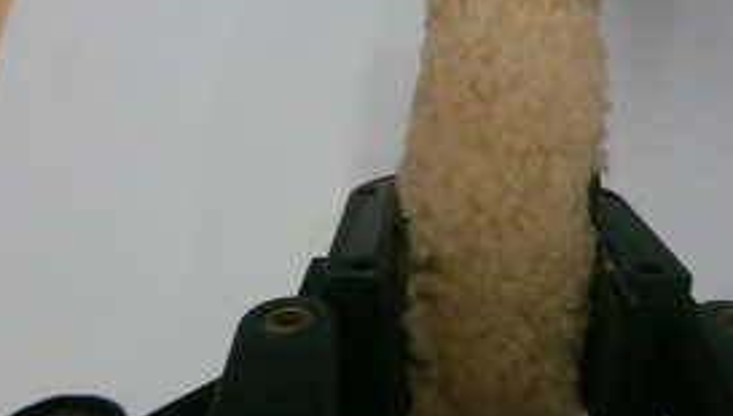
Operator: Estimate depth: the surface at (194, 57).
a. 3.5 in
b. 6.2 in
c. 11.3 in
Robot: c
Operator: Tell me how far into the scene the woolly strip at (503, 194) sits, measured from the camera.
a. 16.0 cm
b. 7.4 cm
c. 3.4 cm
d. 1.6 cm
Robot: b
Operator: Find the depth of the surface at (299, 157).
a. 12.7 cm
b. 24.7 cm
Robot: b
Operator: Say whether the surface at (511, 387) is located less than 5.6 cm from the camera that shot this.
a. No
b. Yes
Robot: a
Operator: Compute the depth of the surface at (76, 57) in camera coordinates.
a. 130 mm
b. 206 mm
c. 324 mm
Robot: c
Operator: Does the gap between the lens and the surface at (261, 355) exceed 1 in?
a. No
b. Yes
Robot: b
